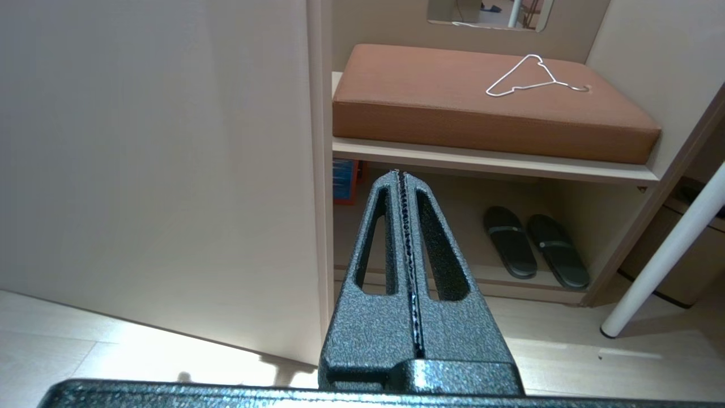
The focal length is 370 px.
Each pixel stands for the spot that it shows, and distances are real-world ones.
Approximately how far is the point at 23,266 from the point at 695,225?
147.2cm

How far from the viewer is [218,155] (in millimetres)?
529

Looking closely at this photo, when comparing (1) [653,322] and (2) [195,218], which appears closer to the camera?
(2) [195,218]

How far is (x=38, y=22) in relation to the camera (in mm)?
463

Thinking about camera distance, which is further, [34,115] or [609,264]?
[609,264]

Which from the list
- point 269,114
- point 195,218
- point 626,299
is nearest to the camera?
point 269,114

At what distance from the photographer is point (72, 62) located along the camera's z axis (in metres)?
0.487

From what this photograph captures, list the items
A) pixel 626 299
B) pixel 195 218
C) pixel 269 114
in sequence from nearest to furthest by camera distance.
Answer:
pixel 269 114 < pixel 195 218 < pixel 626 299

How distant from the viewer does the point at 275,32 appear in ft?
1.308

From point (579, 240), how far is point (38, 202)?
127.8 centimetres

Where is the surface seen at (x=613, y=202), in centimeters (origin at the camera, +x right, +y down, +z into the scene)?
(60.4, -0.5, 87.2)

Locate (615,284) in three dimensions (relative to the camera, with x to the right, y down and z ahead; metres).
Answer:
(0.713, 0.224, 1.019)

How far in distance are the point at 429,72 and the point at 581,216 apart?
58.4 cm

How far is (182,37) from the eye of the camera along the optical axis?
430 millimetres

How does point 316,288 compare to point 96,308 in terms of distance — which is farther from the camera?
point 96,308

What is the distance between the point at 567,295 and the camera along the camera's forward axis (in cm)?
98.2

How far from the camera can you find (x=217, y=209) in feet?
1.974

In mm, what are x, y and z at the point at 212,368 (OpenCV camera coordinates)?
(-345, 373, 829)

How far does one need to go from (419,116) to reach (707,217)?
580mm

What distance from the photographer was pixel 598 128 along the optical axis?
2.459 feet

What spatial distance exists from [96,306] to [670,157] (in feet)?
4.412

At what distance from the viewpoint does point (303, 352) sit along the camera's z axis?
0.823m

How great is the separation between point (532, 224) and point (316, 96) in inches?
35.49
